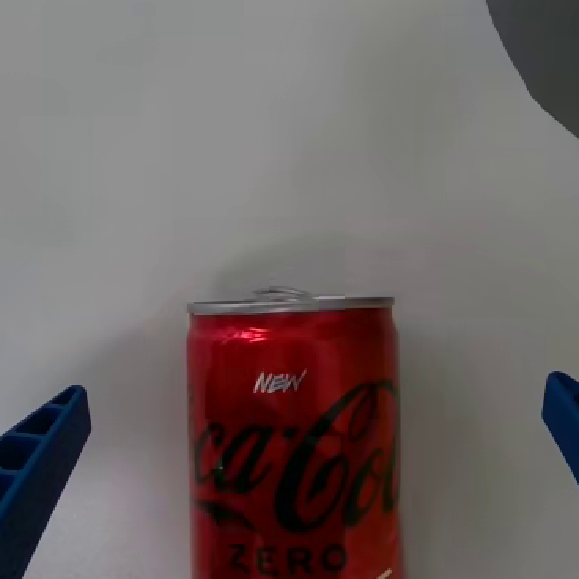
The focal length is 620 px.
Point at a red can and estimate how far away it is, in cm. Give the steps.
Location: (296, 501)
Edge pixels: (193, 511), (397, 507)
Size in the image = √((397 - 193)² + (511 - 507)²) = 204 px
Actual size ≈ 4.5 cm
Depth = focal length · actual size / size in the image = 620 · 4.5 / 204 = 13.7 cm
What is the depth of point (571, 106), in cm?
19.1
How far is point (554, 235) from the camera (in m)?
0.197
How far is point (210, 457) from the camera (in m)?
0.133
